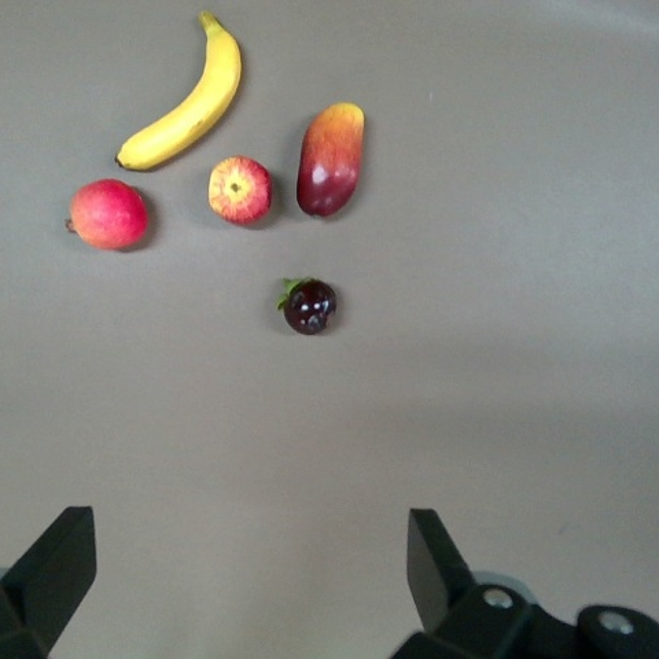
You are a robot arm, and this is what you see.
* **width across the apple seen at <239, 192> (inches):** 2.5
